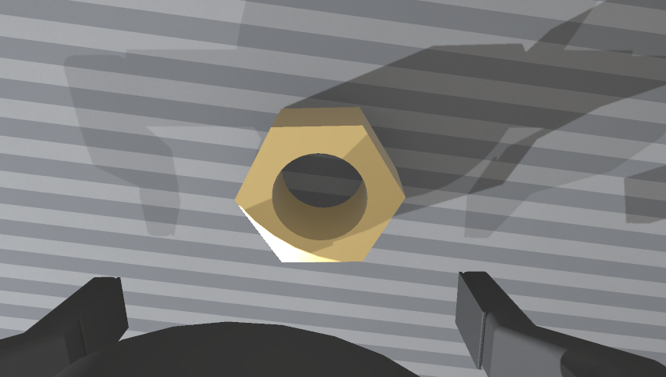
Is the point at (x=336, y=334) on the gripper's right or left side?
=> right
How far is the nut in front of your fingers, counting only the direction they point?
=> ~0.4 inches
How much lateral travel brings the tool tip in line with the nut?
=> right: 0.2 inches
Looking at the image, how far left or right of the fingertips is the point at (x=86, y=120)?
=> left: 2.0 inches
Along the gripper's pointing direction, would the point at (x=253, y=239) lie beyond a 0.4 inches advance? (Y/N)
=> Y
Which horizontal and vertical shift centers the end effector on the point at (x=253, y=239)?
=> left: 0.5 inches, up: 0.2 inches
